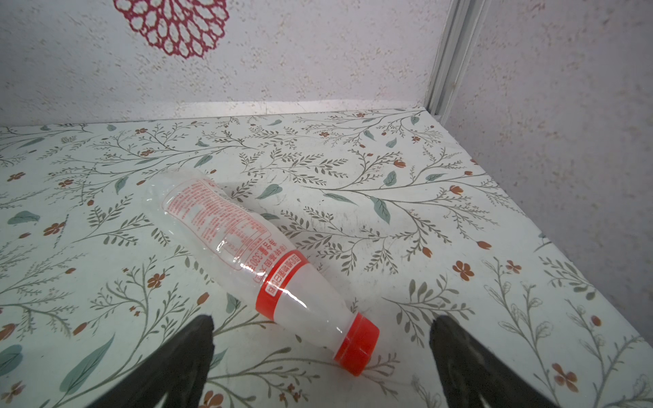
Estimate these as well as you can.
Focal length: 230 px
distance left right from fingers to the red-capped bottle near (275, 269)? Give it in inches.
Left: 1.3 in
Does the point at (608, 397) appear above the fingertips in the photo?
No
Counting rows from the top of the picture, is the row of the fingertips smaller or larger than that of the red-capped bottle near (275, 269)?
Larger
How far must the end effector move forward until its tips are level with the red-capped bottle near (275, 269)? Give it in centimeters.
5.3 cm
